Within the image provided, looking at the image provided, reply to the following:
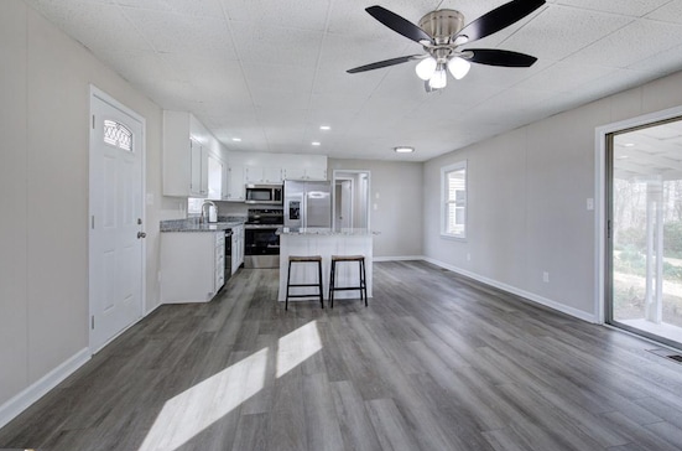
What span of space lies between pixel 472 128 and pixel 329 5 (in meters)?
3.44

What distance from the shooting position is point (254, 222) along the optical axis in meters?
7.12

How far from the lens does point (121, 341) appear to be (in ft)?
10.5

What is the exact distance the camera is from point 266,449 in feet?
5.75

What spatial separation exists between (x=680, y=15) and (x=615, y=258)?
2394 millimetres

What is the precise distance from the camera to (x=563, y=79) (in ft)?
9.64

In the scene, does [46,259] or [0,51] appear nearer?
[0,51]

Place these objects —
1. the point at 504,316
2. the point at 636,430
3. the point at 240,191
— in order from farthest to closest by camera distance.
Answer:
1. the point at 240,191
2. the point at 504,316
3. the point at 636,430

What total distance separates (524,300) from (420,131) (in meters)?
2.82

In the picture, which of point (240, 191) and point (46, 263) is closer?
point (46, 263)

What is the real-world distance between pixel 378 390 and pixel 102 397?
5.71 feet

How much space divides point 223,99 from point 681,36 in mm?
4032

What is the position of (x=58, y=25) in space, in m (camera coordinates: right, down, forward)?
(-1.88, -1.35, 2.34)

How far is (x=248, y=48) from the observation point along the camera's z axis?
2595 millimetres

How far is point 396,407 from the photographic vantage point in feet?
6.86

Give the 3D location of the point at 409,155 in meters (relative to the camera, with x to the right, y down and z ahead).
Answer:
(1.49, -1.53, 7.20)

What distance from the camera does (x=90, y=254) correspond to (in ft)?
9.17

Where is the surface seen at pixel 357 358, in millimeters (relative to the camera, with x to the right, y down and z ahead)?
(139, 1072, 2786)

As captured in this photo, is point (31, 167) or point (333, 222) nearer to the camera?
point (31, 167)

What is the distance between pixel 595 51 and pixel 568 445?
2646mm

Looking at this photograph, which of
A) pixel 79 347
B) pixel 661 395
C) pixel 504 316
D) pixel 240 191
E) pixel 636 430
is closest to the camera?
pixel 636 430

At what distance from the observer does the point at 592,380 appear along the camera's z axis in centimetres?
234

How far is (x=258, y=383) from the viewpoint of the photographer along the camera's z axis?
2.41 m
